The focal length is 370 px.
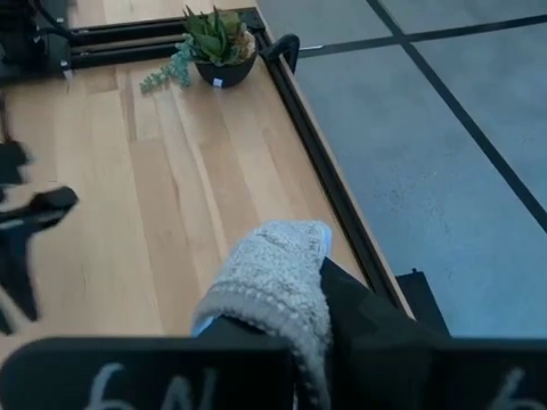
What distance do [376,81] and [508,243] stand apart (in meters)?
0.973

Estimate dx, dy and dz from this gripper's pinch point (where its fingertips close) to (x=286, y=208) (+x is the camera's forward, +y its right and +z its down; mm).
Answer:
(378, 9, -13)

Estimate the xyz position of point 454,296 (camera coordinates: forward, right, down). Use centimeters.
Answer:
(135.2, 64.9, 33.0)

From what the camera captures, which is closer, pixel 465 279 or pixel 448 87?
pixel 465 279

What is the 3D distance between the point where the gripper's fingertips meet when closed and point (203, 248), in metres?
0.351

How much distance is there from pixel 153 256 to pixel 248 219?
0.410 feet

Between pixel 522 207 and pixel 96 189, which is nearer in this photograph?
pixel 96 189

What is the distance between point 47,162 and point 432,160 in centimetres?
156.9

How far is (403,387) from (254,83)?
0.600 metres

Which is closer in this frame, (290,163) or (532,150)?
(290,163)

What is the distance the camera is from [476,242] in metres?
1.481

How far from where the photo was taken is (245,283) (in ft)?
0.255

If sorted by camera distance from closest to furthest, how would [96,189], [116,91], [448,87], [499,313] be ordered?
[96,189], [116,91], [499,313], [448,87]

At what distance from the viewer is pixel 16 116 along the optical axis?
1.682ft

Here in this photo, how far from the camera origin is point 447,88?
6.372ft

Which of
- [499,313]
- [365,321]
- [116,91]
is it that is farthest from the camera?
[499,313]

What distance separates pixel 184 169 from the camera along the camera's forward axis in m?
0.502

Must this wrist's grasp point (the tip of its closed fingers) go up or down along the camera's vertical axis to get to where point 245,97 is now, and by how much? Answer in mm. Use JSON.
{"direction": "up", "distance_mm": 187}

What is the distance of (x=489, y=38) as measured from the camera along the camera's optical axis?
2.228 meters

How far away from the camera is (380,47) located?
2055mm

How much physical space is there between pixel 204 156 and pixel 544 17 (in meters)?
2.888

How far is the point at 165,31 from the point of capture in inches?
24.37

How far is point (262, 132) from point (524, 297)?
1339 mm

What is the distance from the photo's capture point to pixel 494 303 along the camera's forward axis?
4.453 ft

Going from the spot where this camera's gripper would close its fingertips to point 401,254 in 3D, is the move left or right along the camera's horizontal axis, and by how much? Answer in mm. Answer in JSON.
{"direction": "right", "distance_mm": 473}

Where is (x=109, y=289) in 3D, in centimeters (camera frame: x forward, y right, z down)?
(40.8, -18.2, 9.4)

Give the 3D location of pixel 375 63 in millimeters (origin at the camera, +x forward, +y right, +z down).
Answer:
(1980, 539, -753)
